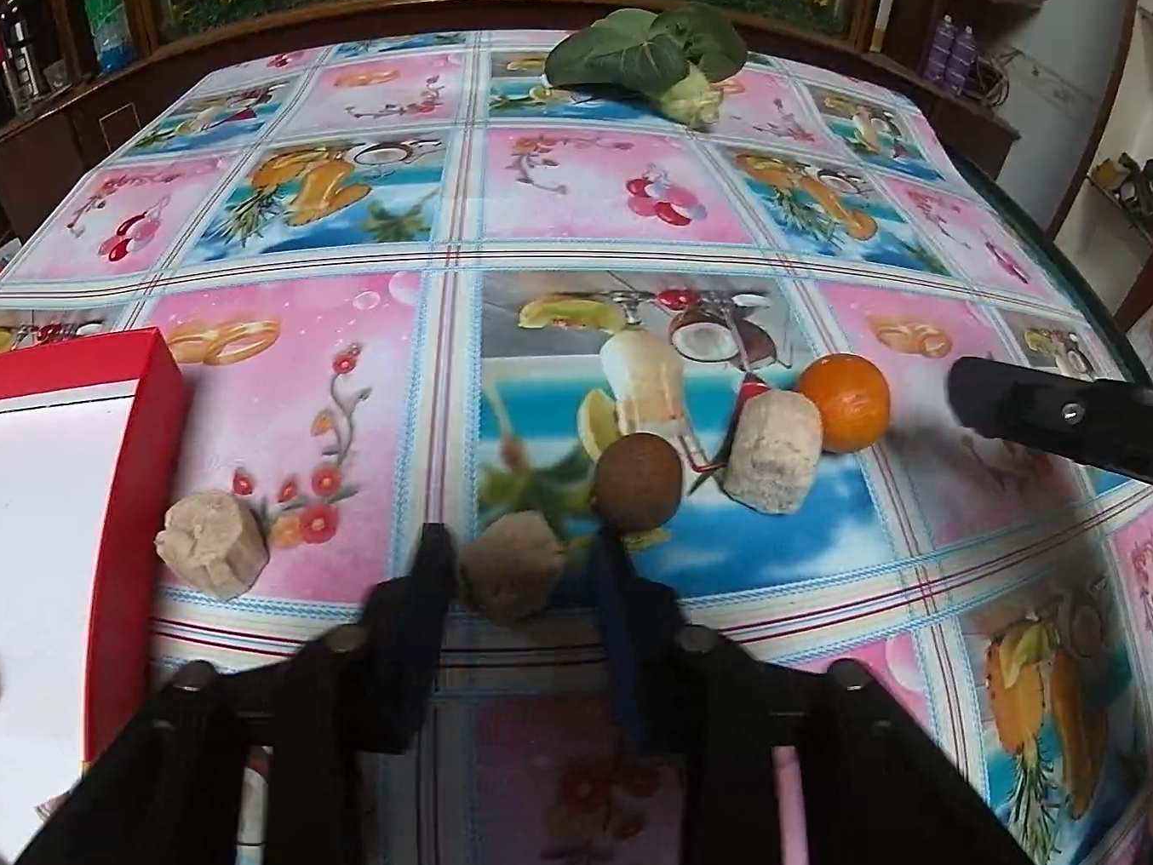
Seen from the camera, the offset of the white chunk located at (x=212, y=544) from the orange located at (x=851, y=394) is 17.1 centimetres to the left, 3.7 centimetres down and 2.2 centimetres back.
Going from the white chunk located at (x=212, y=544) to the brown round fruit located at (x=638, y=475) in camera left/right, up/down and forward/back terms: 10.2 centimetres to the right, 1.8 centimetres up and 0.9 centimetres forward.
